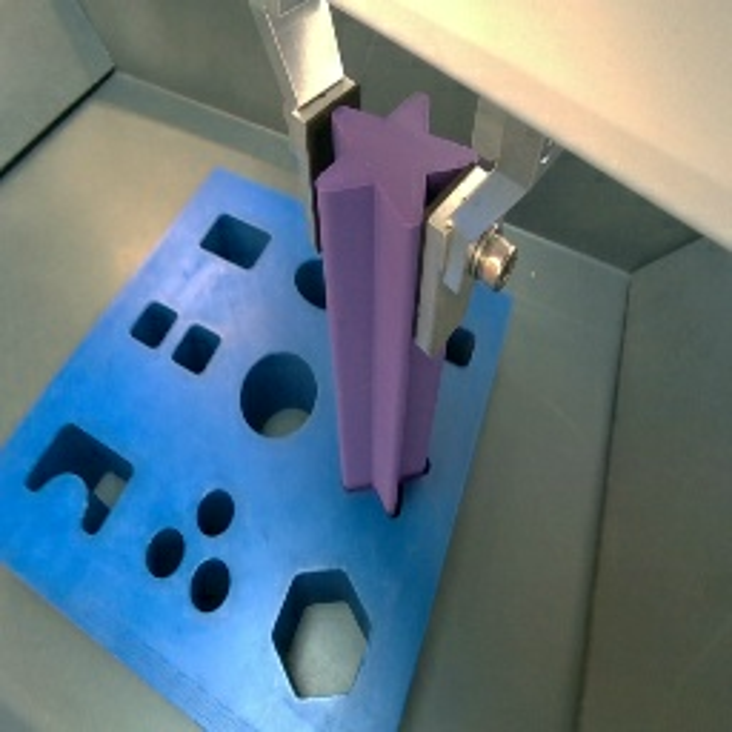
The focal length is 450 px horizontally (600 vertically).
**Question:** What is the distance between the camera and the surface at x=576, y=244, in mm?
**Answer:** 363

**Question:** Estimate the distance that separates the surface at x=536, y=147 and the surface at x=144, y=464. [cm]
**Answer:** 21

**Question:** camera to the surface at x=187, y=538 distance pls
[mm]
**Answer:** 214

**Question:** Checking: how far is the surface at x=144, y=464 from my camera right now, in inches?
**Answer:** 9

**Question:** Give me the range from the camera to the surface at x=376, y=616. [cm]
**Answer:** 20

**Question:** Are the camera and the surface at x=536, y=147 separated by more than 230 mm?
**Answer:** No.

